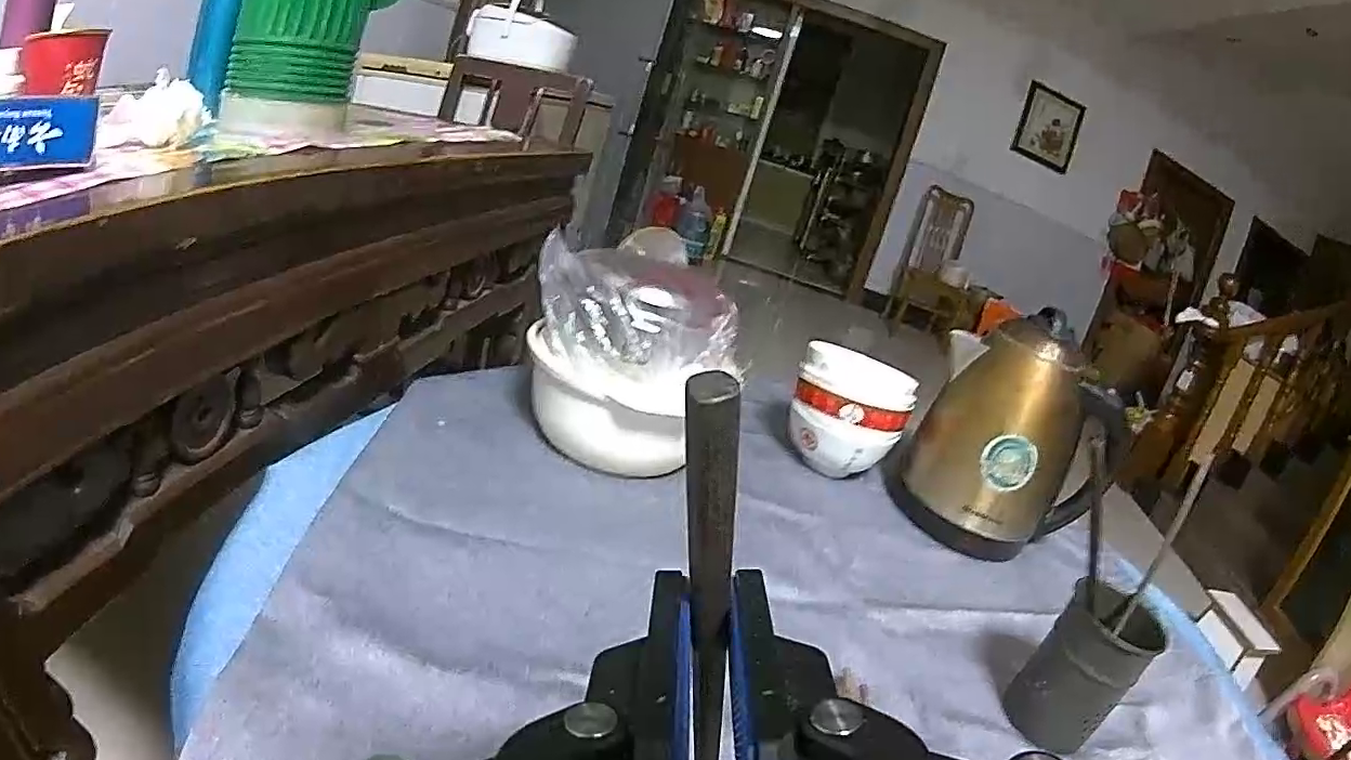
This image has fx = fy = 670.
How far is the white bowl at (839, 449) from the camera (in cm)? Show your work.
Physical size ≈ 9.1 cm
Edge pixels: (789, 430), (879, 459)
Size in the image = sqrt((879 - 789)^2 + (459 - 430)^2) = 95 px
Distance = focal length * physical size / size in the image = 670 * 9.1 / 95 = 64.2 cm
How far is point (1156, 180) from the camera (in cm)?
402.2
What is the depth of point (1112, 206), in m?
4.177
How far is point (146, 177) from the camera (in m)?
0.258
